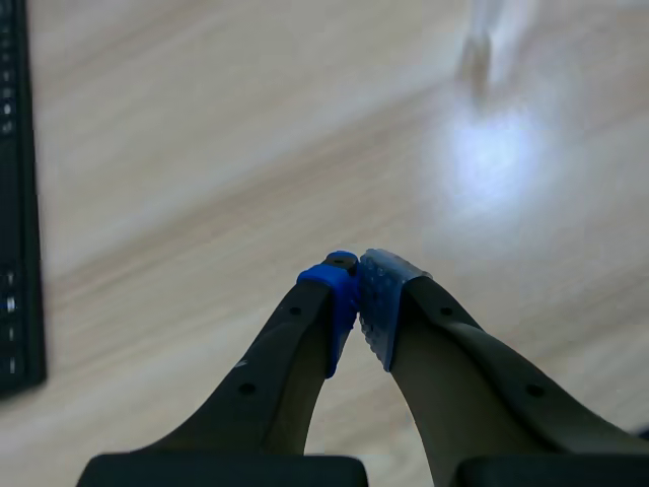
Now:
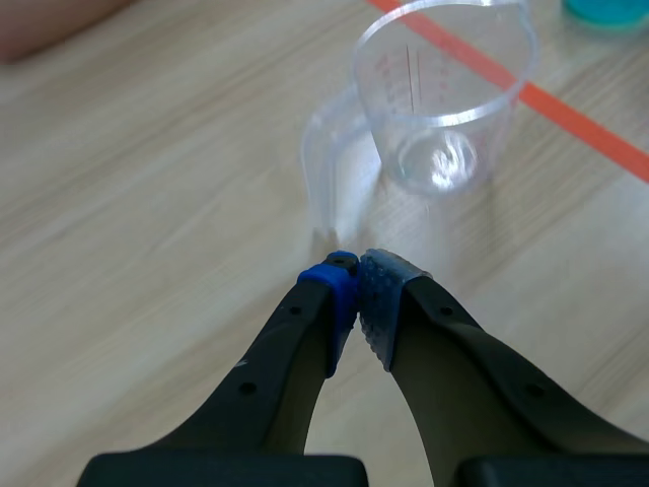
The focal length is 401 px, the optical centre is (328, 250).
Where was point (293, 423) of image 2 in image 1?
on the gripper
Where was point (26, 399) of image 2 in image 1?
[172, 176]
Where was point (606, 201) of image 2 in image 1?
out of view
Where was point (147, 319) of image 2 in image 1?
[284, 120]
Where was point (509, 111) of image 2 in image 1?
out of view
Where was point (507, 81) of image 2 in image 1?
out of view
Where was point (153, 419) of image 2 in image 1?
[283, 207]
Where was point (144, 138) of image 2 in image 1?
out of view
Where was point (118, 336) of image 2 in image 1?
[255, 133]
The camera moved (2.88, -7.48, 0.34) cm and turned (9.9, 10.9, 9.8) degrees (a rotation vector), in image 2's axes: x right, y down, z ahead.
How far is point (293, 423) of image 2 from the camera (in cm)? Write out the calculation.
In image 1: it moves with the camera, so can't triangulate
Depth ≈ 7.4 cm
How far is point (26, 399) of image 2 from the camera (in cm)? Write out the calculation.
In image 1: (172, 176)
Lens distortion: small
Without the rotation = (172, 176) rotated by (-9.9, -10.9, -9.8) degrees = (73, 279)
Shift in y = 279 - 399 = -120 px
Pixels from centre = 279 - 250 = 29 px
Depth = (focal length · move down - pixels from centre · move ahead) / shift = (401 · (-7.48) - 29 · 0.34) / (-120) = (-2999.48 - 9.86) / (-120) = -3009.34 / (-120) = 25.1 cm
